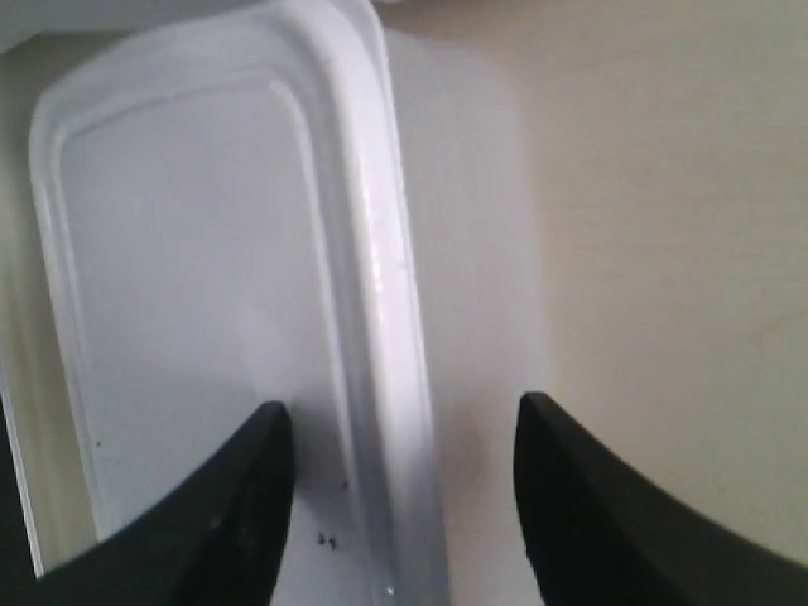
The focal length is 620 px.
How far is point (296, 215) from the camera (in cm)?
11.1
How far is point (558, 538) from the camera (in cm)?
9.6
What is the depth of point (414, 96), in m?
0.17
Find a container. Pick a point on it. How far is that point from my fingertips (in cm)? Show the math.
Where the fingertips would meet: at (399, 442), depth: about 12.0 cm
Container: at (284, 207), depth: about 11.2 cm
Forward = object depth - fingertip depth = 11.2 - 12.0 = -0.8 cm
Right of the fingertips: about -2.1 cm
Down from the fingertips: about -4.4 cm
Straight-line distance = sqrt(forward^2 + right^2 + down^2) = sqrt((-0.8)^2 + (-2.1)^2 + (-4.4)^2) = 4.9 cm
